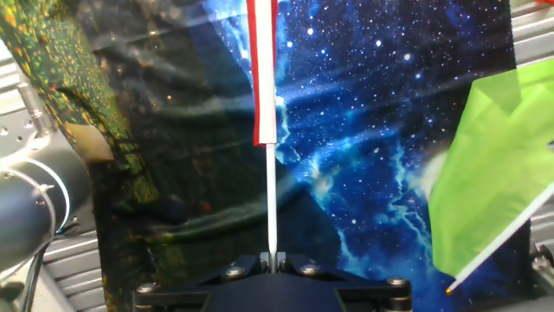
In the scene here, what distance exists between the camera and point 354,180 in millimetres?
702

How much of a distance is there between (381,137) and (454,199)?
0.178 metres

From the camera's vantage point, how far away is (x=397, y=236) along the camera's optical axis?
73.3cm

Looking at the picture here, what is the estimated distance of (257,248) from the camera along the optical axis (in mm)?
738

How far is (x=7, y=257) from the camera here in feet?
1.383

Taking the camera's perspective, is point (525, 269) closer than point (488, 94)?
No

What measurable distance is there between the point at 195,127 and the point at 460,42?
45.9 centimetres

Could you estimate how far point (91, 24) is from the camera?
616 mm

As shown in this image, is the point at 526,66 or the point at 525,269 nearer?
the point at 526,66

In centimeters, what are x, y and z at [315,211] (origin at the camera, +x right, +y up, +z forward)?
(6.6, -10.9, 71.8)

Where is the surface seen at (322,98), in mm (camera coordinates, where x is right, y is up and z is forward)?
(72, 91, 658)

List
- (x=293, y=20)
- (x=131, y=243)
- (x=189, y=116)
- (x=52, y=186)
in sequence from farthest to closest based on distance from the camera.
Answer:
(x=131, y=243), (x=189, y=116), (x=293, y=20), (x=52, y=186)

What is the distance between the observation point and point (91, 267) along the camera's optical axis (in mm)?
741

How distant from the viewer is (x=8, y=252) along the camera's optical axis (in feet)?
1.383

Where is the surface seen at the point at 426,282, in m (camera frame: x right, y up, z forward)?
(0.285, -0.253, 0.763)

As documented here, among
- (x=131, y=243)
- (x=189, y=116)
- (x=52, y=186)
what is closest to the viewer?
(x=52, y=186)

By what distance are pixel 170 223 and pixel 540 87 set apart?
67.9 cm

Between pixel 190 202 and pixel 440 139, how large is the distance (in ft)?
1.494

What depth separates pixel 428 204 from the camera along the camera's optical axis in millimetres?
715

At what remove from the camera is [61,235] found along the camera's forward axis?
718mm

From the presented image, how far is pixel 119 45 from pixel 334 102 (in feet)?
1.185

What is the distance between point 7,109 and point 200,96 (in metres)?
0.314
